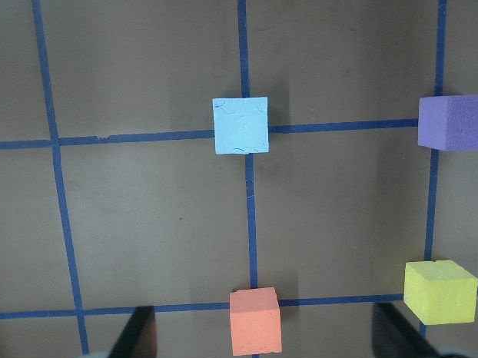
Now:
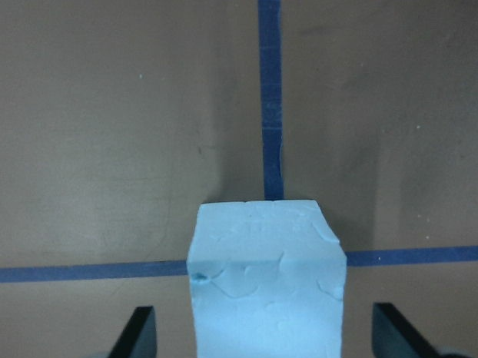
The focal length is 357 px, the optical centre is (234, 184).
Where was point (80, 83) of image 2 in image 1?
[168, 50]
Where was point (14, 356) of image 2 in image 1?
[121, 185]
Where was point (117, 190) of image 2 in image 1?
[179, 96]
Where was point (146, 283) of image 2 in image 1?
[189, 142]
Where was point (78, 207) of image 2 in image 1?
[162, 103]
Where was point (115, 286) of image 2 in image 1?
[174, 144]
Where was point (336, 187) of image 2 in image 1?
[272, 94]
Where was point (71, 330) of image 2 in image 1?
[151, 169]
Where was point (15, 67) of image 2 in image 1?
[143, 43]
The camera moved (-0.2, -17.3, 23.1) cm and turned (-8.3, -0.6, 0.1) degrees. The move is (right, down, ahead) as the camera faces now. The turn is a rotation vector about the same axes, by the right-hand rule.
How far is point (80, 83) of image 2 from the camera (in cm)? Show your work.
In image 1: (168, 50)
Lens distortion: small
With the camera's turn undone = (168, 50) rotated by (8.3, 0.6, -0.1) degrees = (167, -12)
Parallax in y = -12 - 83 = -95 px
Pixels from centre = -12 - 184 = -196 px
Depth = (focal length × move down - pixels from centre × move ahead) / parallax = (357 × (-17.3) - (-196) × 23.1) / (-95) = (-6176.1 - (-4527.6)) / (-95) = -1648.5 / (-95) = 17.4 cm
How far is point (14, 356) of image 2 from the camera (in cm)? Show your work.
In image 1: (121, 185)
Lens distortion: small
With the camera's turn undone = (121, 185) rotated by (8.3, 0.6, -0.1) degrees = (124, 133)
Parallax in y = 133 - 356 = -223 px
Pixels from centre = 133 - 184 = -51 px
Depth = (focal length × move down - pixels from centre × move ahead) / parallax = (357 × (-17.3) - (-51) × 23.1) / (-223) = (-6176.1 - (-1178.1)) / (-223) = -4998 / (-223) = 22.4 cm
